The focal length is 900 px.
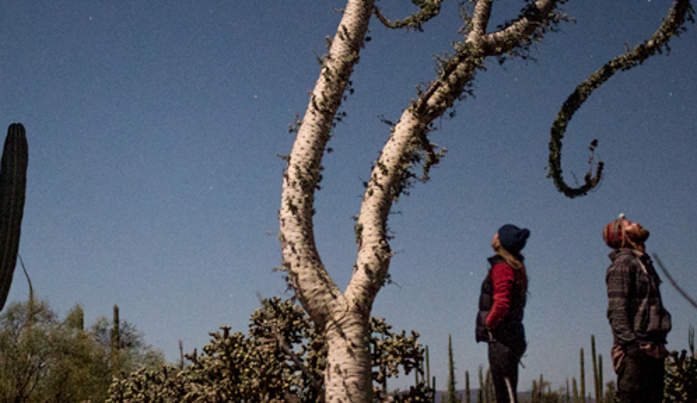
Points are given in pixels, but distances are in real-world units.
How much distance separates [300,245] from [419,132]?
53.0 inches

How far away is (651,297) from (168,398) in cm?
399

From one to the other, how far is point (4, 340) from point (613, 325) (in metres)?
7.27

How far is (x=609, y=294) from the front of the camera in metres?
7.14

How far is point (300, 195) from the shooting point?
22.9 ft

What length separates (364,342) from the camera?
6.81 meters

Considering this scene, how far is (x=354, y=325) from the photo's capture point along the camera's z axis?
268 inches

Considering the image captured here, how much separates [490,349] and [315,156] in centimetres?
207

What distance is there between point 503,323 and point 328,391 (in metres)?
1.59

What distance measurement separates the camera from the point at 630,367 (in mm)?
7042

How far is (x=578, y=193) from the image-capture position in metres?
8.21

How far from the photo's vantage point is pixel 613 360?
23.7 ft

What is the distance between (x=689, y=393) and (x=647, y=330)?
708 mm

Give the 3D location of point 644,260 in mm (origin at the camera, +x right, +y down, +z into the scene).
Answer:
(2107, 410, 7152)

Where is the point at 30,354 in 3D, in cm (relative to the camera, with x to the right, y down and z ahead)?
(-394, 192, 1079)

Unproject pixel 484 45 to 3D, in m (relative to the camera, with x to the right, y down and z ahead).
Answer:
(1.06, -1.27, 7.45)

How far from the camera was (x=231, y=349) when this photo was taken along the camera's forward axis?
7767 mm

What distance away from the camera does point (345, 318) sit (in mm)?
6801
